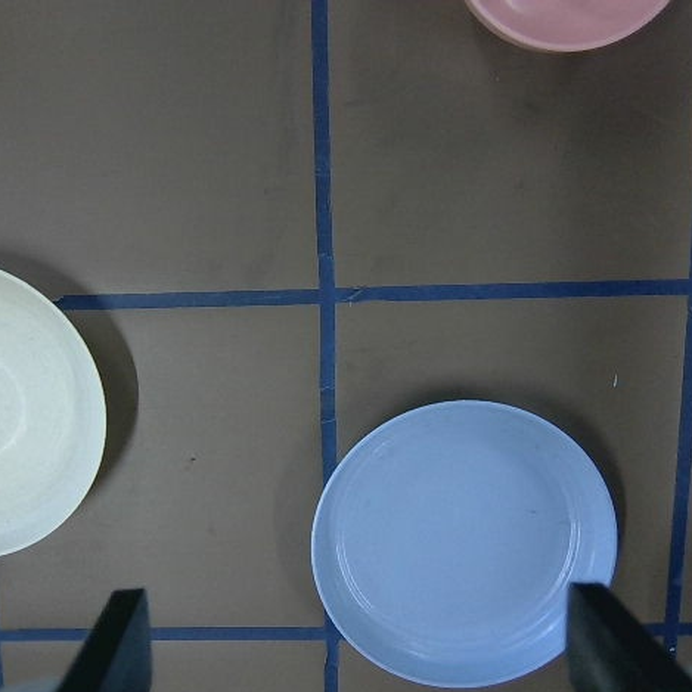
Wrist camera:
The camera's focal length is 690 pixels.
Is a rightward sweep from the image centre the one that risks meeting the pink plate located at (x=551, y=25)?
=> yes
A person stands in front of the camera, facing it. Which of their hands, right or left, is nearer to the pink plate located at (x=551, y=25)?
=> left
